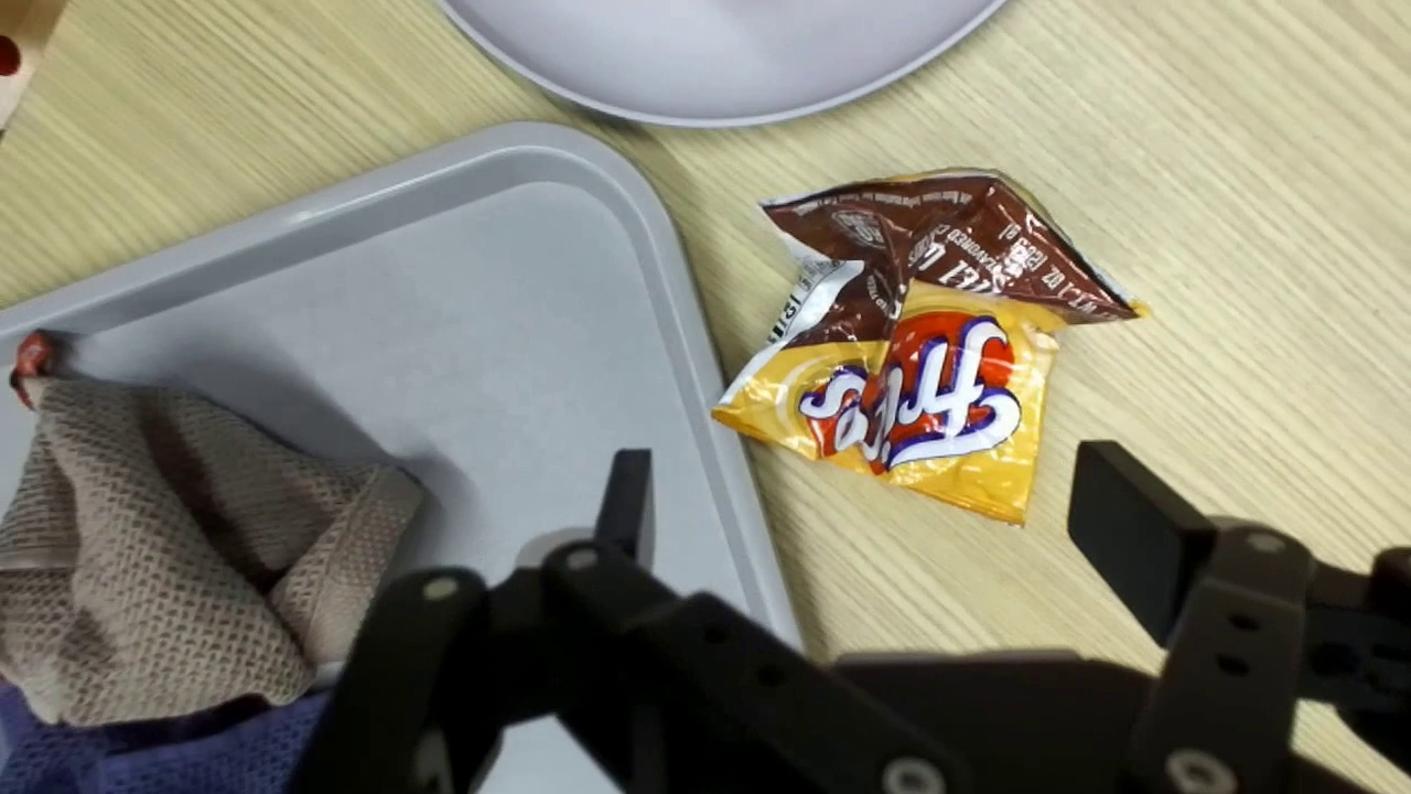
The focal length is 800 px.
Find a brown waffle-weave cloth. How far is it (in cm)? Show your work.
Location: (198, 544)
Opposite edges: (177, 715), (226, 410)
Apparent size = √((226 - 177)² + (715 - 410)²) = 309 px
True size ≈ 11.5 cm
Distance from the camera = focal length × true size / apparent size = 800 × 11.5 / 309 = 29.8 cm
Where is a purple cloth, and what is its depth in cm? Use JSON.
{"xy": [223, 751], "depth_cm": 32.4}
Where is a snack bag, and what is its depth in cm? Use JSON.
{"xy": [894, 384], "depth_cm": 26.9}
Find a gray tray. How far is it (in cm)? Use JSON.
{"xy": [438, 318], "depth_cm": 31.7}
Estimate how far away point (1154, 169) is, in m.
0.27
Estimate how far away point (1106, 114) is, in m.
0.27
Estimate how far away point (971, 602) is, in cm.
30.6
